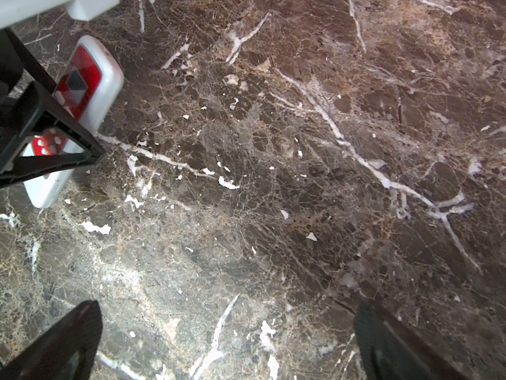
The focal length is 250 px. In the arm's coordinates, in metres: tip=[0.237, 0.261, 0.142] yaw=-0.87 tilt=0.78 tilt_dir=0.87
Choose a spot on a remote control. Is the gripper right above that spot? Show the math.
Remote control: pixel (94, 79)
Where the gripper would land: (247, 280)
Gap right in the image: about -0.098 m
Gap up in the image: about 0.131 m
Image right, in the arm's axes = (cos(yaw), sin(yaw)) = (cos(-0.87), sin(-0.87)) = (0.645, -0.764)
Image up, in the arm's axes = (-sin(yaw), cos(yaw)) = (0.764, 0.645)
Move = gap right * image right + gap up * image up = -0.098 * (0.645, -0.764) + 0.131 * (0.764, 0.645) = (0.037, 0.159) m
Target = tip + move = (0.237, 0.261) + (0.037, 0.159) = (0.274, 0.420) m
Length of the move = sqrt(0.037^2 + 0.159^2) = 0.163 m
Lined up (within 0.02 m)? 0.163 >= 0.02, so no
